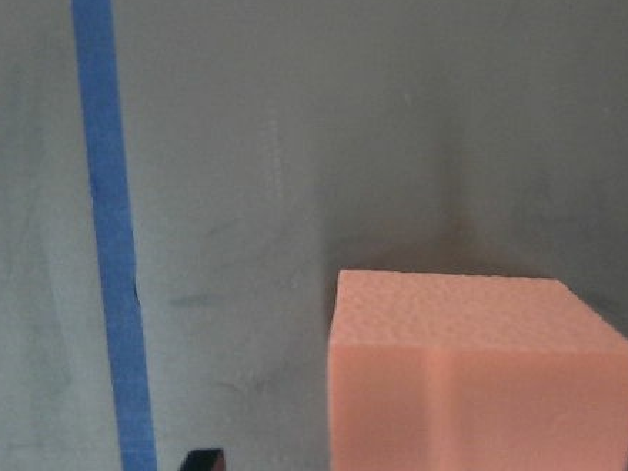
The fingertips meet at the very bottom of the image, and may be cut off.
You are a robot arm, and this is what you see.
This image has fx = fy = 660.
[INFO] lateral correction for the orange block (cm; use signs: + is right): 0.9
